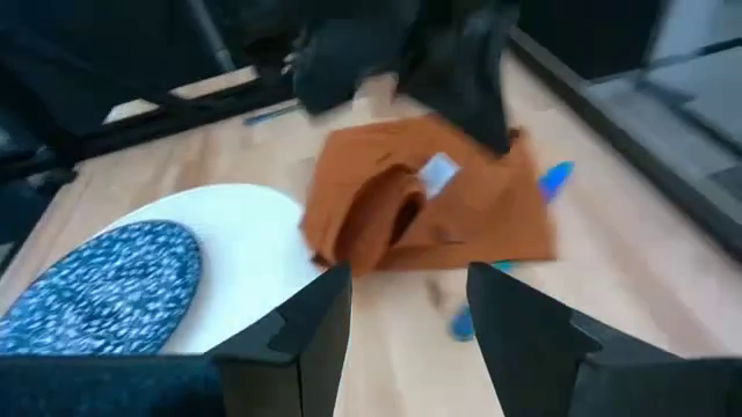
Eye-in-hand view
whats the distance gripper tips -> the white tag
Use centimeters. roughly 30.9 centimetres
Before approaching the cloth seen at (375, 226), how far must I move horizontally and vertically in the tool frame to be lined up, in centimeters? left: 1.0 centimetres and down: 7.7 centimetres
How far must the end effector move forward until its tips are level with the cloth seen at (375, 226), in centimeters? roughly 21.6 centimetres
